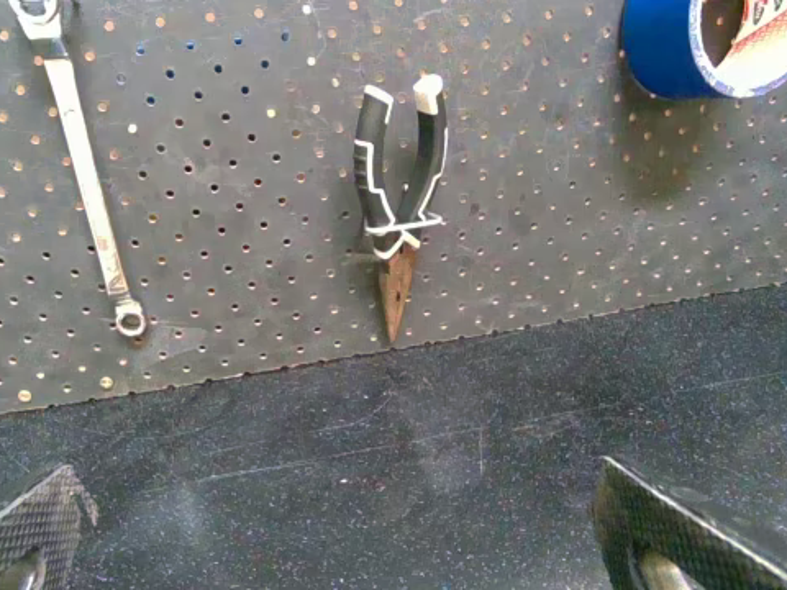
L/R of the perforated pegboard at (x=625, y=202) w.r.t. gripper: right
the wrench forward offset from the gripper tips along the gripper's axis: 21.1 cm
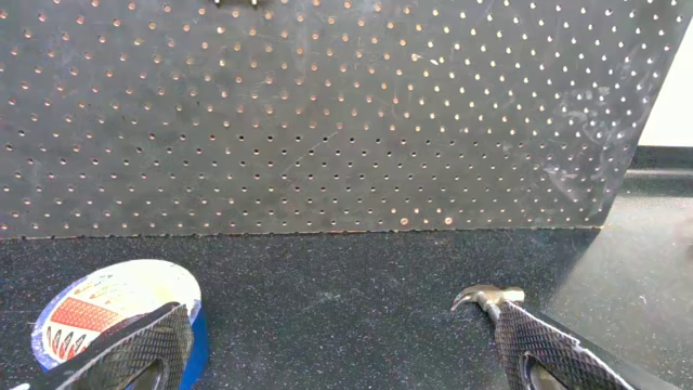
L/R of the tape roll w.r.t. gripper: left
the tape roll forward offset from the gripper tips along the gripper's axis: 11.5 cm
